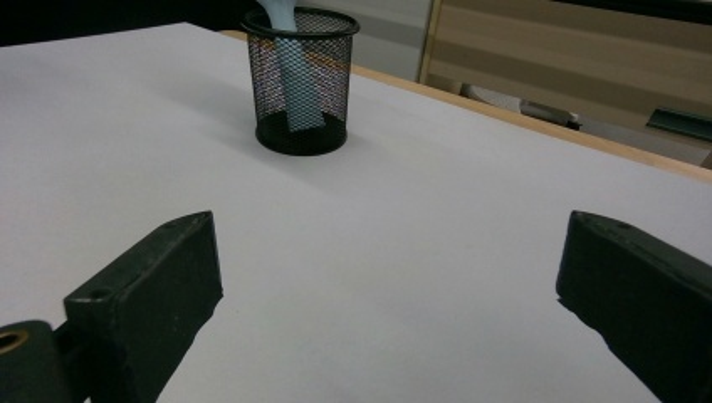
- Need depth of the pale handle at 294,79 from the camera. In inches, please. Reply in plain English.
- The scene depth at the pale handle at 294,79 is 10.6 inches.
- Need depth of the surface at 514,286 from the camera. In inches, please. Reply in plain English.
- The scene depth at the surface at 514,286 is 8.3 inches.
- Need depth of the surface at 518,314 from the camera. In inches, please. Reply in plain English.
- The scene depth at the surface at 518,314 is 7.7 inches.
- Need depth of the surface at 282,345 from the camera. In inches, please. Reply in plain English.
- The scene depth at the surface at 282,345 is 6.7 inches.
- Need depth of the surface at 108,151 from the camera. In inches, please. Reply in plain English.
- The scene depth at the surface at 108,151 is 11.2 inches.
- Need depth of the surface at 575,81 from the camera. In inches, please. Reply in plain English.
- The scene depth at the surface at 575,81 is 48.9 inches.
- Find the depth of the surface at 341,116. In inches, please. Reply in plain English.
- In camera coordinates, the surface at 341,116 has a depth of 12.3 inches.
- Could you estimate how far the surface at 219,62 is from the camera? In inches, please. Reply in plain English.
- The surface at 219,62 lies at roughly 18.8 inches from the camera.
